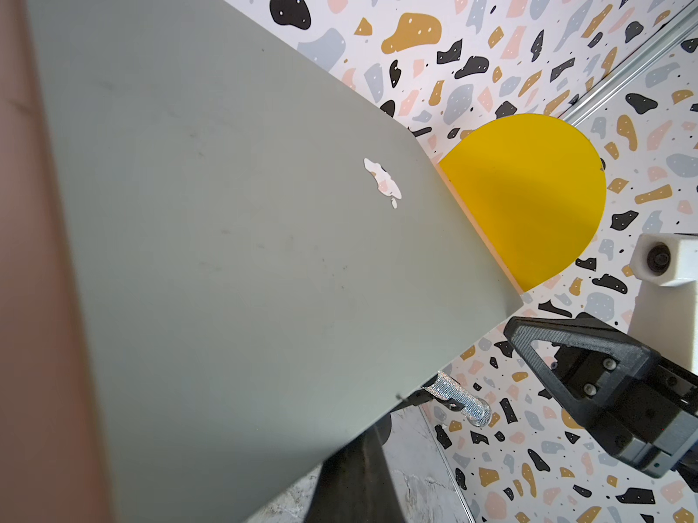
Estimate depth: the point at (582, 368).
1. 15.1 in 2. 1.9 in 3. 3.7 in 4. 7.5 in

4. 7.5 in

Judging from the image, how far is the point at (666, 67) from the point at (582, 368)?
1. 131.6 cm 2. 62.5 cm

2. 62.5 cm

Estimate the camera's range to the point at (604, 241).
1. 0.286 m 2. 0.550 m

2. 0.550 m

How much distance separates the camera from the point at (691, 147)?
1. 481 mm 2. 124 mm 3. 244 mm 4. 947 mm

1. 481 mm

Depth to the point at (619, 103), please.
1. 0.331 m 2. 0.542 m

2. 0.542 m

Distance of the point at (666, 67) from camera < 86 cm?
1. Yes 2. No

1. Yes

